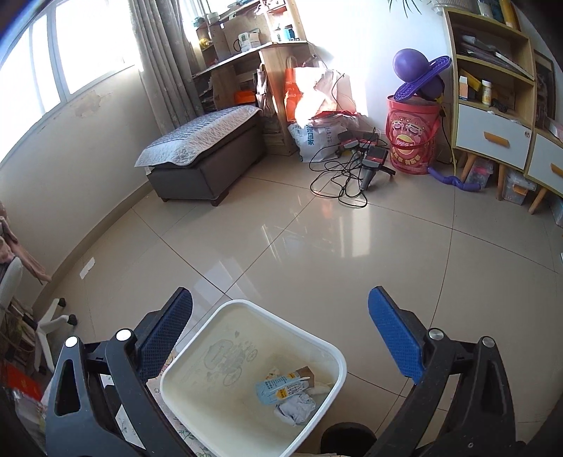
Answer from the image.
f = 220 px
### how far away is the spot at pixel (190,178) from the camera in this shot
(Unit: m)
roughly 0.982 m

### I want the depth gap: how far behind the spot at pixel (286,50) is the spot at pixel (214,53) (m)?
roughly 0.389 m

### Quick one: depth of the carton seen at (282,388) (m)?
roughly 0.339 m

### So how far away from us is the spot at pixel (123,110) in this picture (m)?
roughly 1.133 m

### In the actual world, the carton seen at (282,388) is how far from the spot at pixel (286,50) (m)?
roughly 1.506 m

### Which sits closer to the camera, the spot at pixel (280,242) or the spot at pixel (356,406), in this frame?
the spot at pixel (356,406)

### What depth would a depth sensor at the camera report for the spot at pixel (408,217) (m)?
roughly 0.700 m

